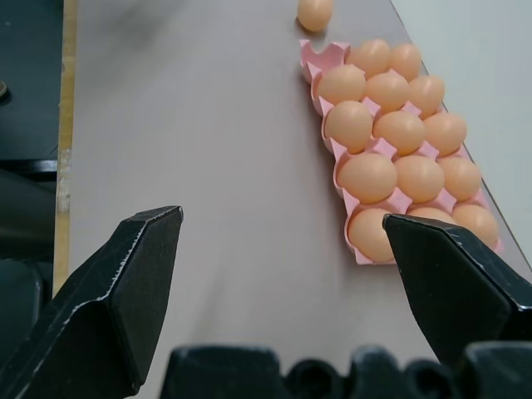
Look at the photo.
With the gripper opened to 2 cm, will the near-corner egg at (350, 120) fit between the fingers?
No.
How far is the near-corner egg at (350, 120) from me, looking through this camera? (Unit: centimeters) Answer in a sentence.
Along the camera's viewing axis, the near-corner egg at (350, 120) is 26.2 cm out.
